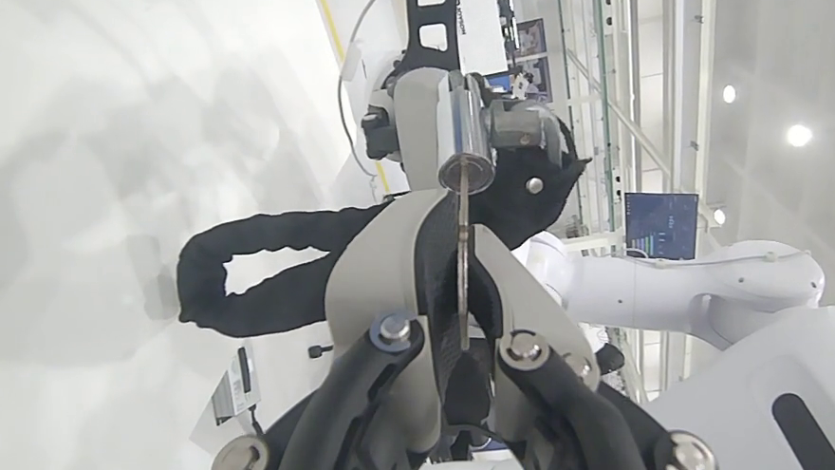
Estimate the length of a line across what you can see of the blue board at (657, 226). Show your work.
Physical size ≈ 56.3 cm
Edges: (625, 226), (696, 226)
Size in the image = 696 - 625 = 71 px
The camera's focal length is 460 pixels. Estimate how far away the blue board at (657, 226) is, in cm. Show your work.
Distance = focal length · physical size / size in the image = 460 · 56.3 / 71 = 364.8 cm
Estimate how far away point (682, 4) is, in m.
4.028
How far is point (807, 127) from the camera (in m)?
3.784
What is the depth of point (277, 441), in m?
0.077
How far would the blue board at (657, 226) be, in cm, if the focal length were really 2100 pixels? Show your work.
Distance = focal length · physical size / size in the image = 2100 · 56.3 / 71 = 1665.2 cm
